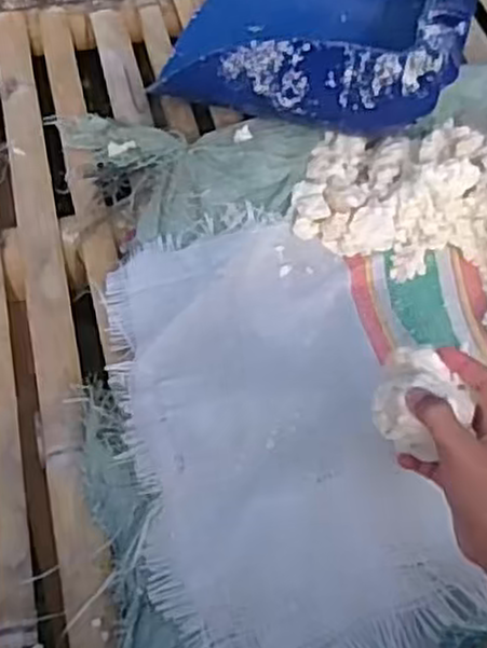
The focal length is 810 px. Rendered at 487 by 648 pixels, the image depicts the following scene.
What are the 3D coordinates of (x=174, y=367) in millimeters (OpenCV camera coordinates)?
(-63, 39, 725)

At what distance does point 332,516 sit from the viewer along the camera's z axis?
0.704 m

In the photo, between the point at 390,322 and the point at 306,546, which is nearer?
the point at 306,546

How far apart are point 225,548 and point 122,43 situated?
2.186 feet

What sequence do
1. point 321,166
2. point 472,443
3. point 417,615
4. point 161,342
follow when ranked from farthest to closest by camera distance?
point 321,166 > point 161,342 > point 417,615 > point 472,443

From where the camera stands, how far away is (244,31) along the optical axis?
3.447ft

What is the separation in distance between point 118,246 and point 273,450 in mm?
283

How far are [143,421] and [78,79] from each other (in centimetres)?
50.7

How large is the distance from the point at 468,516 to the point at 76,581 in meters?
0.311

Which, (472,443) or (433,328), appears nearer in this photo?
(472,443)

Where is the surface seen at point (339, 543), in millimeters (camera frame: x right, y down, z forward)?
(80, 186, 695)

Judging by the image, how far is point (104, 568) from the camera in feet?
2.161

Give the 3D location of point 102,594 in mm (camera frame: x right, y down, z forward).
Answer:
(-115, 220, 645)

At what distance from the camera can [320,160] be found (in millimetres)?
929

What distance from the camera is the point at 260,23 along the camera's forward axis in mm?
1052

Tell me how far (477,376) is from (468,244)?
269mm

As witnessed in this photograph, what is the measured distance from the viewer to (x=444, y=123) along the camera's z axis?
3.133 feet

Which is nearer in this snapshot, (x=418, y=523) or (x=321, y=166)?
(x=418, y=523)

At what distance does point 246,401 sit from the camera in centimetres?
73.9

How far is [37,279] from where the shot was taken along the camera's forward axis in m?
0.801

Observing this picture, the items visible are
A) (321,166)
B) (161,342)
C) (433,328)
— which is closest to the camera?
(161,342)

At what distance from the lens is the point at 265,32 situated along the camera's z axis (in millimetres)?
1051

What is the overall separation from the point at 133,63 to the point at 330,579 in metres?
0.666
